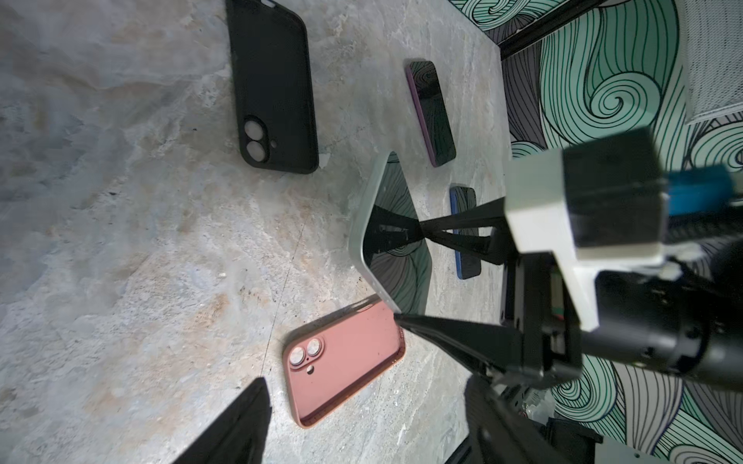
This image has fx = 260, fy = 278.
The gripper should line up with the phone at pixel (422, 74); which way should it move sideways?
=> right
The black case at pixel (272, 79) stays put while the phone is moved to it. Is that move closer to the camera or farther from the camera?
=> closer
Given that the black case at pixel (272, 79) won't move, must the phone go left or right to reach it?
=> left
